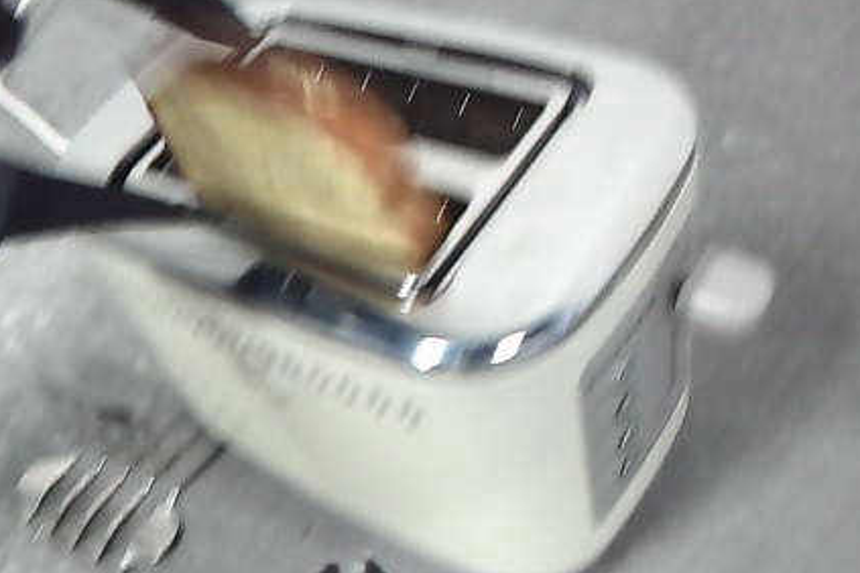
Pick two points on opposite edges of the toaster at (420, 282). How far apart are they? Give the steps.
True size ≈ 23.7 cm
Endpoints: (291, 482), (575, 43)
Size in the image = √((575 − 291)² + (482 − 43)²) = 523 px
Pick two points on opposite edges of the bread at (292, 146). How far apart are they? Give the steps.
True size ≈ 10.5 cm
Endpoints: (161, 88), (441, 213)
Size in the image = √((441 − 161)² + (213 − 88)²) = 307 px
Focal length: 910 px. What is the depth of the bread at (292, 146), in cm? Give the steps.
Depth = focal length × true size ÷ size in the image = 910 × 10.5 ÷ 307 = 31.1 cm
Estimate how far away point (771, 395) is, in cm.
44.6
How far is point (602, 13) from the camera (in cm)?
64.8
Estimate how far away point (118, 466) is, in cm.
52.7
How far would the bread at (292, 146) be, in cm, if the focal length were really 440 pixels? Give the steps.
Depth = focal length × true size ÷ size in the image = 440 × 10.5 ÷ 307 = 15.0 cm
